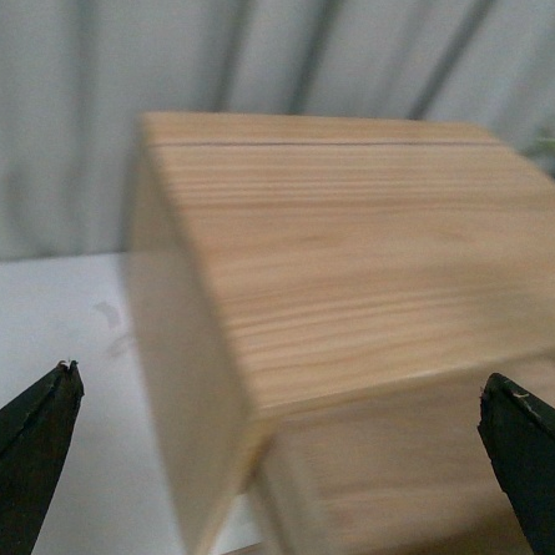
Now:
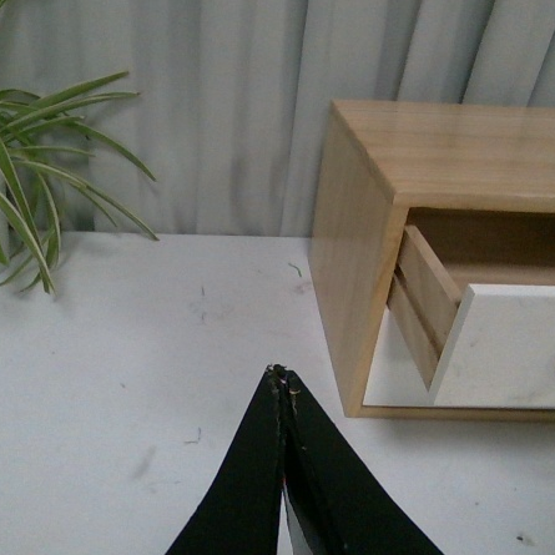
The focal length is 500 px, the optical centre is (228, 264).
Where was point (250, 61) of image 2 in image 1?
[10, 39]
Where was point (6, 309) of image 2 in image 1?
out of view
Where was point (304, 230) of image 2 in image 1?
[118, 244]
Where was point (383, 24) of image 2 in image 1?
out of view
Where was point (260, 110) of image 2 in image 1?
[36, 108]
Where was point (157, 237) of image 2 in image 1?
out of view
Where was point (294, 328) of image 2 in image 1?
[111, 420]
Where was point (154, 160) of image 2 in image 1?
out of view
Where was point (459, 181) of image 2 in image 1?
[336, 352]
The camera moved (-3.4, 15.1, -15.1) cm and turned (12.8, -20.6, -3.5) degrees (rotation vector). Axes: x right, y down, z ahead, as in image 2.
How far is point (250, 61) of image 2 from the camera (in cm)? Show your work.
Same point in image 1: (10, 39)
Lens distortion: small
With the camera's turn undone = (10, 39) rotated by (-12.8, 20.6, 3.5) degrees = (219, 169)
Parallax in y = 169 - 61 = 108 px
Pixels from centre = 169 - 264 = -95 px
Depth = (focal length * move down - pixels from centre * move ahead) / parallax = (500 * 15.1 - (-95) * (-15.1)) / 108 = (7550 - 1434.5) / 108 = 6115.5 / 108 = 56.6 cm
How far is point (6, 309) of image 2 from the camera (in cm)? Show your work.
Same point in image 1: out of view, so can't triangulate
Estimated depth ≈ 54.4 cm
